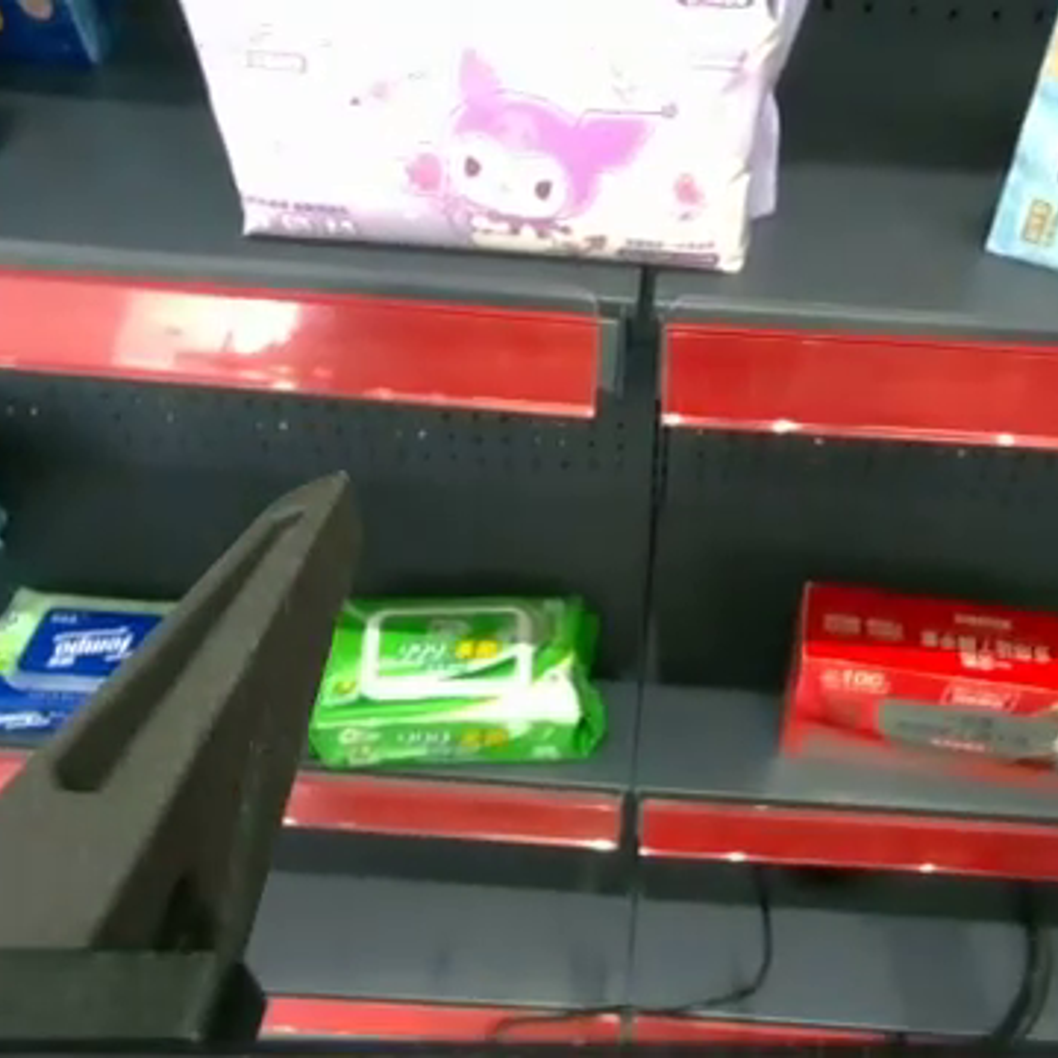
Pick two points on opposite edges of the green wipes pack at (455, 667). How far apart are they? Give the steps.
True span ≈ 10.6 cm
Endpoints: (454, 601), (457, 760)
Span in the image = √((457 − 454)² + (760 − 601)²) = 159 px
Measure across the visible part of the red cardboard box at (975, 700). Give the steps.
True span ≈ 9.8 cm
Endpoints: (971, 751), (983, 608)
Span in the image = √((983 − 971)² + (751 − 608)²) = 144 px
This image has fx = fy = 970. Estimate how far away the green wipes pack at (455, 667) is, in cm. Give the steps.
Depth = focal length × true span ÷ span in the image = 970 × 10.6 ÷ 159 = 64.7 cm
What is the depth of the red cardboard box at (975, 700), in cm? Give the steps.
Depth = focal length × true span ÷ span in the image = 970 × 9.8 ÷ 144 = 66.0 cm
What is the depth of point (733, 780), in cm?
66.1
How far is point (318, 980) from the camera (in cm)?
88.8
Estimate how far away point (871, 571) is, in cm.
76.0
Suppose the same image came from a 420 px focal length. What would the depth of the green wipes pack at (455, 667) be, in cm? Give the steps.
Depth = focal length × true span ÷ span in the image = 420 × 10.6 ÷ 159 = 28.0 cm
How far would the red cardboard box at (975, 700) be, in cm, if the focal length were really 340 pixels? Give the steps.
Depth = focal length × true span ÷ span in the image = 340 × 9.8 ÷ 144 = 23.1 cm
